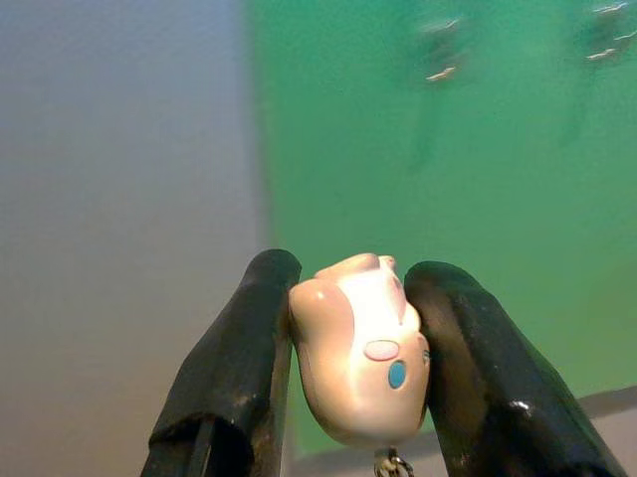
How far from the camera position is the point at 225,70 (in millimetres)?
206

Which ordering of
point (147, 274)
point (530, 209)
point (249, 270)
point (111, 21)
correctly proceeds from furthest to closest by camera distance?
point (530, 209), point (147, 274), point (111, 21), point (249, 270)

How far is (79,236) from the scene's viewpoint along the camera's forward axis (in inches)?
8.63

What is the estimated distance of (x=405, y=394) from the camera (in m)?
0.072

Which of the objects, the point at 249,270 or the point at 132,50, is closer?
the point at 249,270

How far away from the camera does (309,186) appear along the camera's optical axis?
243 mm

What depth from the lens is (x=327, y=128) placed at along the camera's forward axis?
0.751 feet

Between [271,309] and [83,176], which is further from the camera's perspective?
[83,176]

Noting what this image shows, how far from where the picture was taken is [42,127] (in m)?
0.191

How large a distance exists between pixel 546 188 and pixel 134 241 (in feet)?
0.905

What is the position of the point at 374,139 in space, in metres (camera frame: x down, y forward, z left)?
(-0.059, 0.239, -0.031)

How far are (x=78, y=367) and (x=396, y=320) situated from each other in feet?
0.818

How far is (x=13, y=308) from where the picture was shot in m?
0.223

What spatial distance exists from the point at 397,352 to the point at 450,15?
0.208 m

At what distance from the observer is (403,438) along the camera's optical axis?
7.2 centimetres

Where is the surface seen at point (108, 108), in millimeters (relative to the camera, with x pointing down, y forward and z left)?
(-64, 196, 104)

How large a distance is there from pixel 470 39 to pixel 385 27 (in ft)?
0.167

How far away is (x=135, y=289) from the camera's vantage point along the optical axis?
0.794 ft

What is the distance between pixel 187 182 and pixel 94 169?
0.046 metres

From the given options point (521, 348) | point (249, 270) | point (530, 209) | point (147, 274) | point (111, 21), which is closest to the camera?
point (521, 348)

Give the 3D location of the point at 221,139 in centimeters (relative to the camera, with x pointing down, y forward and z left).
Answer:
(-5.4, 22.0, 5.4)

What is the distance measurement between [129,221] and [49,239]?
0.135 ft

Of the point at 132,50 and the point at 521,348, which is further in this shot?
the point at 132,50
